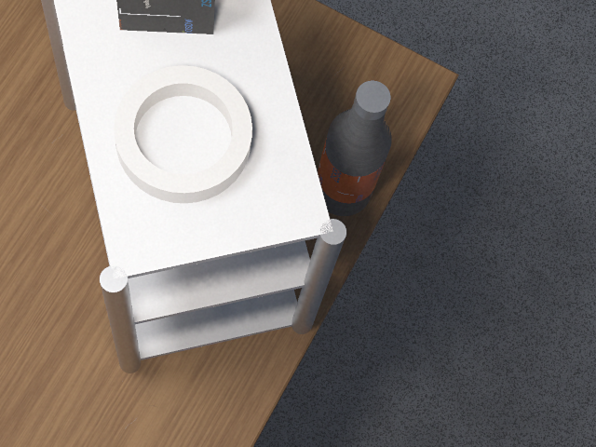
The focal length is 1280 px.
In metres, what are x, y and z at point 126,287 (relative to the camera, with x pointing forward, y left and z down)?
(0.978, 0.131, 0.049)

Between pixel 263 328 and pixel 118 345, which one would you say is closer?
pixel 118 345

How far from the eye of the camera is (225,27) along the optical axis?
3.437ft

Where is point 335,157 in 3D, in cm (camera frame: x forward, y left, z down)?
(119.0, -3.5, -6.1)

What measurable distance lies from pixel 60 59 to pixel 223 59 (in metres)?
0.242

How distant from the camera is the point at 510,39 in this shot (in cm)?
243.2

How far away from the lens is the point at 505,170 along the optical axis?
234.5 cm

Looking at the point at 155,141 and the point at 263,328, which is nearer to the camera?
the point at 155,141

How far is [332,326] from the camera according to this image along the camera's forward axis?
222.5 centimetres

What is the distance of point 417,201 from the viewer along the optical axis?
2.312 m

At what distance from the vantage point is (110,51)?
103.3cm

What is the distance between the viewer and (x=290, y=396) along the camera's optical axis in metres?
2.180

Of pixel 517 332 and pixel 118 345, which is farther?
pixel 517 332

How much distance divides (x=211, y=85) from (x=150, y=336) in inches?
13.36

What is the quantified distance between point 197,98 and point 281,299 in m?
0.311

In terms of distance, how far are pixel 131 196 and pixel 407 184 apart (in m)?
1.366

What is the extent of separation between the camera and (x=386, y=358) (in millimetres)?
2215

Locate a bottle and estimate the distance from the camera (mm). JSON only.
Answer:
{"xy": [356, 151], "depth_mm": 1169}
